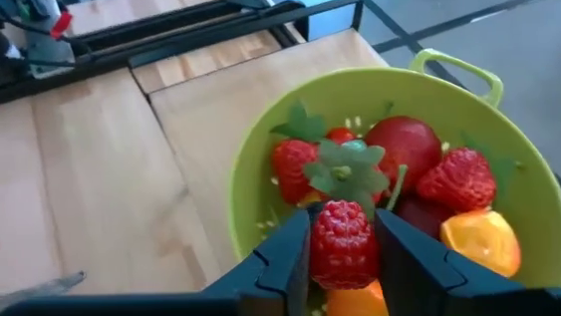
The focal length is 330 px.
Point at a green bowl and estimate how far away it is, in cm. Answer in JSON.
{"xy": [349, 95], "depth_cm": 18.8}
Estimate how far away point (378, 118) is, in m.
0.198
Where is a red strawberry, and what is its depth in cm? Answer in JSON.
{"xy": [344, 247], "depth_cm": 9.5}
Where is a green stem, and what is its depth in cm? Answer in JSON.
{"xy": [402, 165], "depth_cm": 16.2}
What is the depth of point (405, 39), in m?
1.877
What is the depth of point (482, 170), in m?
0.150
